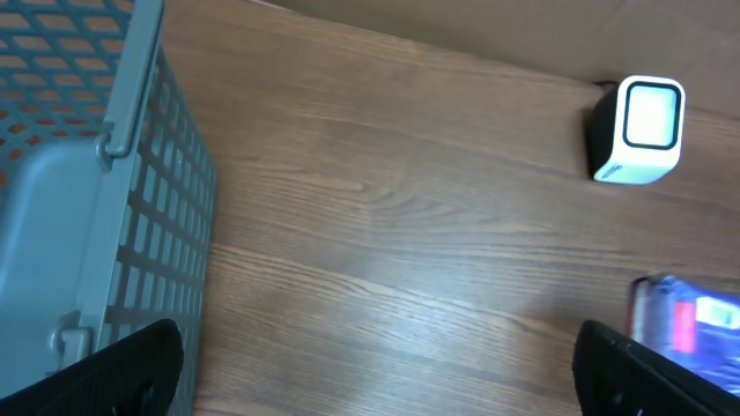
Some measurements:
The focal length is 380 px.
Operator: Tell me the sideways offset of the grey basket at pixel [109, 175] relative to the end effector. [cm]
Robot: It comes to 14.7 cm left.
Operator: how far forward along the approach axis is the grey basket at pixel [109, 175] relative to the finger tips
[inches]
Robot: About 4.9 in along the axis.
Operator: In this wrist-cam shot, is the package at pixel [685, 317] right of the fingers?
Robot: Yes.
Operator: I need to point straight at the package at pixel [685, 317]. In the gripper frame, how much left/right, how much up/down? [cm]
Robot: Go 25.6 cm right and 14.0 cm down.
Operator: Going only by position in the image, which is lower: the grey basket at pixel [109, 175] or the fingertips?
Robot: The fingertips are lower in the image.
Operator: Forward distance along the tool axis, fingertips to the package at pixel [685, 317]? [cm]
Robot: 16.3 cm from the fingertips.
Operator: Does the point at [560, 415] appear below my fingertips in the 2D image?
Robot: Yes.
